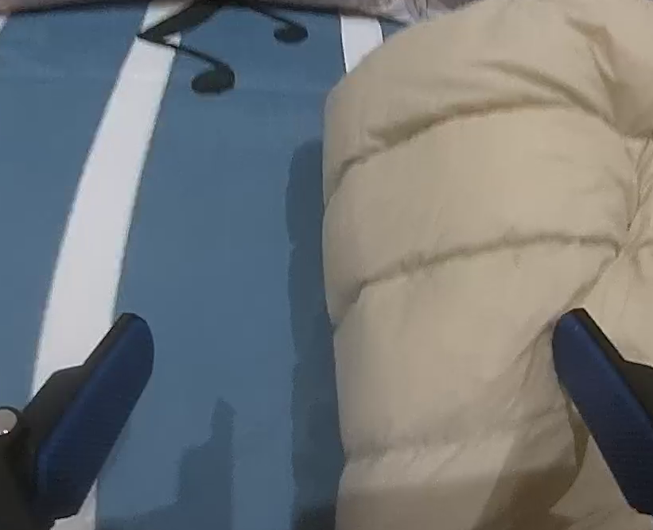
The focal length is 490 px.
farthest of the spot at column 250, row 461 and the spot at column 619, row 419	spot at column 250, row 461
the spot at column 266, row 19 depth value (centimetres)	28.9
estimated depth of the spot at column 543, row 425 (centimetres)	10.8
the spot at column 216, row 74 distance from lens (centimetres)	25.3
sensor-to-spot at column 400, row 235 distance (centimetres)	14.5
